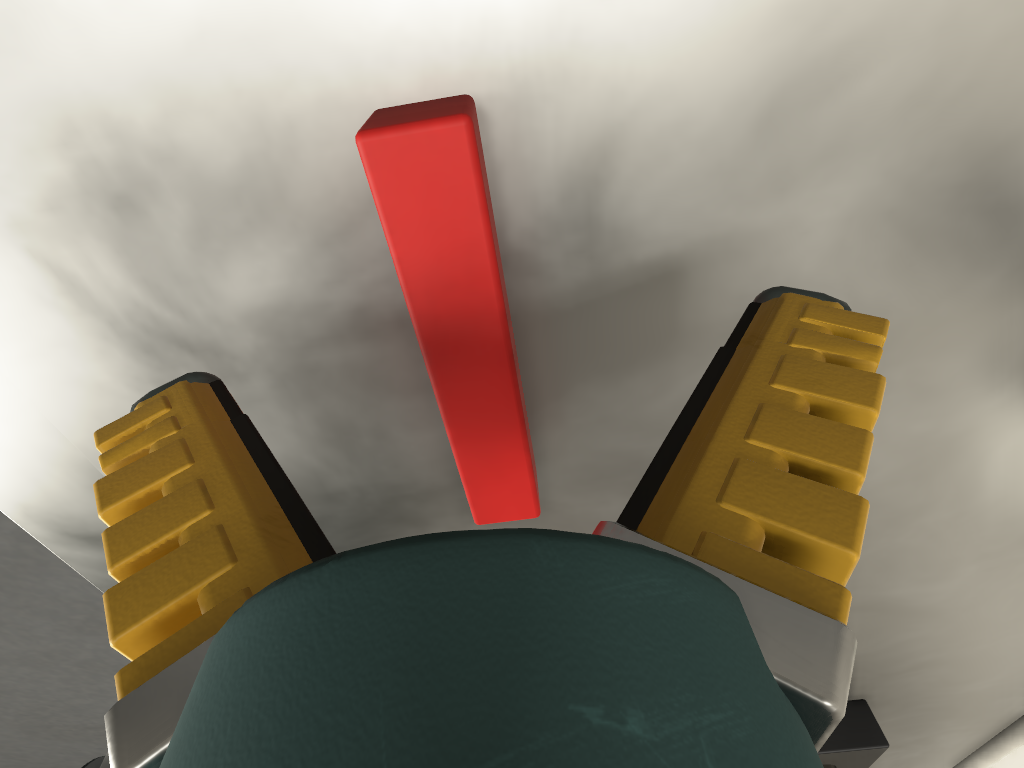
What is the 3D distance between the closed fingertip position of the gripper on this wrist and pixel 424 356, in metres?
0.024

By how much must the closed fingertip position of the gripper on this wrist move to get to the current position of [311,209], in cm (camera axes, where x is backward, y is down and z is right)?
(-1.3, -4.5, -4.7)

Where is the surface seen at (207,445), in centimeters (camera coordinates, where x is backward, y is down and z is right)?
(-8.9, 1.1, -5.3)

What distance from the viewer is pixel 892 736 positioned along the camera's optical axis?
426 millimetres

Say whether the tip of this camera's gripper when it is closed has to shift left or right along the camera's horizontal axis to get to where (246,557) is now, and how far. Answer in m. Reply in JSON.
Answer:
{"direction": "left", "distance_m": 0.031}

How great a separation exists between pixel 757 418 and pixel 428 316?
0.260 feet

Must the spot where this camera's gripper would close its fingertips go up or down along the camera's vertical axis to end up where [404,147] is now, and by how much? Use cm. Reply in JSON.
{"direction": "up", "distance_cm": 4.7}

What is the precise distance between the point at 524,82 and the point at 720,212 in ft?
0.202

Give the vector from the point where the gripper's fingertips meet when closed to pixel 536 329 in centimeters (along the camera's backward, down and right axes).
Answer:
(-3.9, -1.7, 1.3)

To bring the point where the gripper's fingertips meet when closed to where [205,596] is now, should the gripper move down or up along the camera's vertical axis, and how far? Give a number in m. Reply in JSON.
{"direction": "down", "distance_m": 0.027}

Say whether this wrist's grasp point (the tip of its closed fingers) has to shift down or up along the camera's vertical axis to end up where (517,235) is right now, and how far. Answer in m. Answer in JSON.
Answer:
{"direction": "up", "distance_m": 0.041}

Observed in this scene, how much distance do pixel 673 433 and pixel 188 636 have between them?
0.070 metres

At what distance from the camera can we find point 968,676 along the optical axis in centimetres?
35.0

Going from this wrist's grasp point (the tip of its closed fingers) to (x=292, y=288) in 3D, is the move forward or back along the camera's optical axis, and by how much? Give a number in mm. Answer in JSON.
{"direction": "forward", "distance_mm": 27}

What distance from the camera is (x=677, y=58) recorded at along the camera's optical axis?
0.374ft

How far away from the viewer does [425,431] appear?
183 mm

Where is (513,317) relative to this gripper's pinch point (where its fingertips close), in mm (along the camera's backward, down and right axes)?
(-36, -20, 6)

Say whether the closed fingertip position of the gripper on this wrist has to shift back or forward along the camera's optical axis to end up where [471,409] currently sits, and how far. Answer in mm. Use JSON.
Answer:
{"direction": "forward", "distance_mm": 27}

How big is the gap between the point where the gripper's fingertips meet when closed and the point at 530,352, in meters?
0.047

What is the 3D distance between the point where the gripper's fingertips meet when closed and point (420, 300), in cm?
2.7
